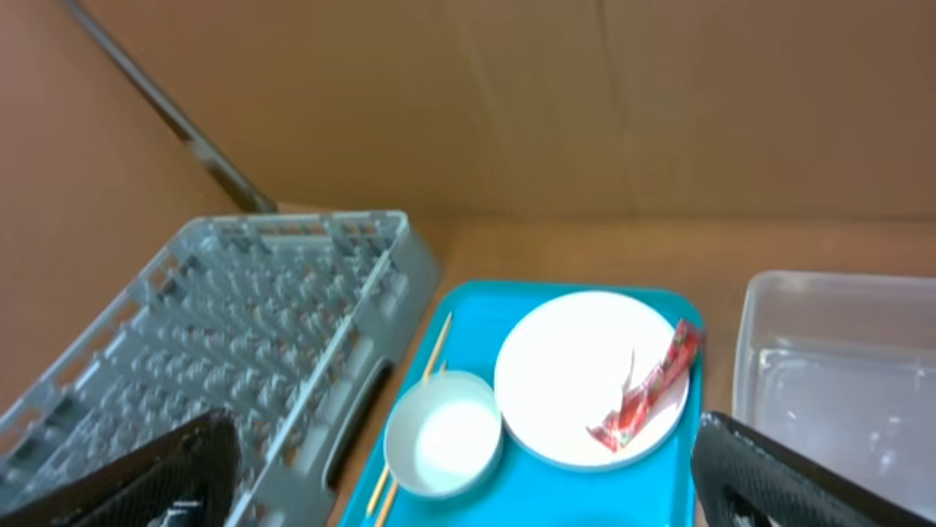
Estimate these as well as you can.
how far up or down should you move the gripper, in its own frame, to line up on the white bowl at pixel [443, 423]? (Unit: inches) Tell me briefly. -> It's 11.5 in down.
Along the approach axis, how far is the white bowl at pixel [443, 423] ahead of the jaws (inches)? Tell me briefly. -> Around 12.3 in forward.
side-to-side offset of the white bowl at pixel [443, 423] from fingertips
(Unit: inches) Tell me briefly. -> Approximately 0.9 in to the left.
